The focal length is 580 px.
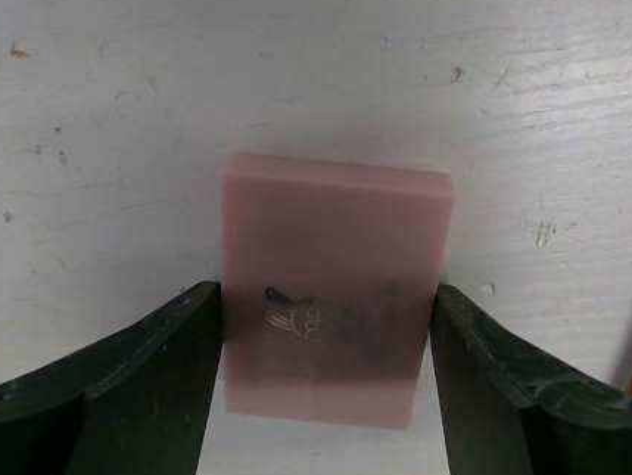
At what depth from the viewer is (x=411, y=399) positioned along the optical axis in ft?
0.524

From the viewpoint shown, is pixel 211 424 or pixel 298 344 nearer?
pixel 298 344

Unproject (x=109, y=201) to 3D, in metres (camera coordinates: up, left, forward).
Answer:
(0.009, 0.051, 0.145)

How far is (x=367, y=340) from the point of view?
0.150 meters

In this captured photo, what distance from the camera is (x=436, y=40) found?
0.118m

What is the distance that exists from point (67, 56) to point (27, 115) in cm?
1.8

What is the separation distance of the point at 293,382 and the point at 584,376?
0.090 m

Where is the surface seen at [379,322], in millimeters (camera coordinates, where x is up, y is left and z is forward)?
(-22, -16, 147)

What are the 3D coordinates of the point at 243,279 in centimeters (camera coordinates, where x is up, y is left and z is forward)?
(-1.0, 1.8, 14.6)

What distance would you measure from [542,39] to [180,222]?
93mm

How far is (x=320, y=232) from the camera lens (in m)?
0.136

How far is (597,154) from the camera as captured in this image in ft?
0.415

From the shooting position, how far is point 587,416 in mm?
64

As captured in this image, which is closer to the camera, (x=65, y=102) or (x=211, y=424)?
(x=65, y=102)

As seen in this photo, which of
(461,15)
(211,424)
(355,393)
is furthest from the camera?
(211,424)

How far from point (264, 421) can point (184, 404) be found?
6.7cm

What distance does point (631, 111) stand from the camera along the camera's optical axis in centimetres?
12.1

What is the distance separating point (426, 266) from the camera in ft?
0.452

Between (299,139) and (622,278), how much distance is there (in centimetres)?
8.7

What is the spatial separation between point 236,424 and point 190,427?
6.2cm

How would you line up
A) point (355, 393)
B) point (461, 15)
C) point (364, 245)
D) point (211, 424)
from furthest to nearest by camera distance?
point (211, 424) → point (355, 393) → point (364, 245) → point (461, 15)

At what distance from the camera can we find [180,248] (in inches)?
5.90
